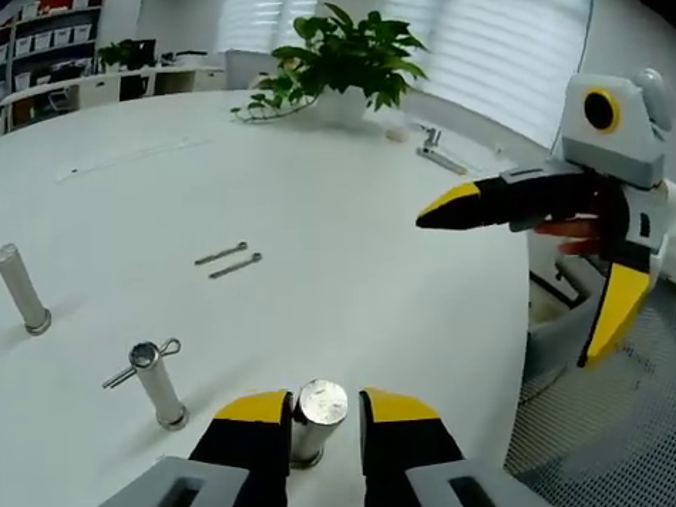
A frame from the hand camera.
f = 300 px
From the camera, how far is the cotter pin near (138, 366)? In m, please. Round it.
Answer:
0.09
I'm trying to tell which is farther from the camera, the spot at pixel (110, 274) or the spot at pixel (201, 33).
Answer:
spot at pixel (201, 33)
Of the spot at pixel (168, 116) and the spot at pixel (74, 153), which one is farther from the camera?
Answer:
spot at pixel (168, 116)
What depth does the camera see the spot at pixel (414, 83) at? In m, please. Round it.
Answer:
2.08
Is it the case that the spot at pixel (430, 405) is closer to the camera than the spot at pixel (212, 13)? Return a boolean.
Answer:
True
Length of the straight line joining the spot at pixel (74, 153) and the cotter pin near (138, 366)? In m, please. Round it.
Answer:
0.52
